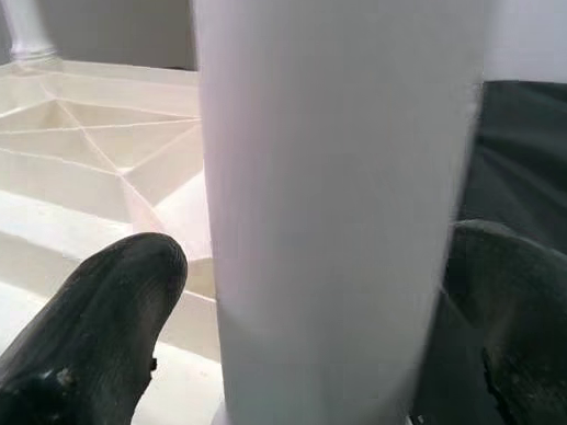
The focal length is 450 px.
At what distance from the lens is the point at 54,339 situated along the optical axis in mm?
60

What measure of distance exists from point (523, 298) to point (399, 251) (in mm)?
23

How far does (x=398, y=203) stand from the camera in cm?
6.3

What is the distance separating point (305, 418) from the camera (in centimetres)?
7.9

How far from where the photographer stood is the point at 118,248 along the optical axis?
83mm

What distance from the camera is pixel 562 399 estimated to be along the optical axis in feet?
0.205

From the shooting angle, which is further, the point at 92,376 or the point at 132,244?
the point at 132,244

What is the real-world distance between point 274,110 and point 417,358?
5.1 cm

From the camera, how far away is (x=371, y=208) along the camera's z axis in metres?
0.063

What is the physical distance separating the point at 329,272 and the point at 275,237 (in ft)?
0.033

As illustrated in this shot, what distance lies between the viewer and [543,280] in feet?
0.226

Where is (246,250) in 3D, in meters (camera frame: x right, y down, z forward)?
(-0.006, 0.006, 0.068)

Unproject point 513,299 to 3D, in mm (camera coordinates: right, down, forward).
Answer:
(38, 14, 73)

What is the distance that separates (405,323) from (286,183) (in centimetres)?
3.0

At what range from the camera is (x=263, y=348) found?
0.238 feet

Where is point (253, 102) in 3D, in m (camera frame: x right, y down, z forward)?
(-0.004, -0.014, 0.056)

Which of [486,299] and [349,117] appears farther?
[486,299]

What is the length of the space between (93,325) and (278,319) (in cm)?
2.8

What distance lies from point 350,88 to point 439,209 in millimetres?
21

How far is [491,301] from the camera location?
0.259ft
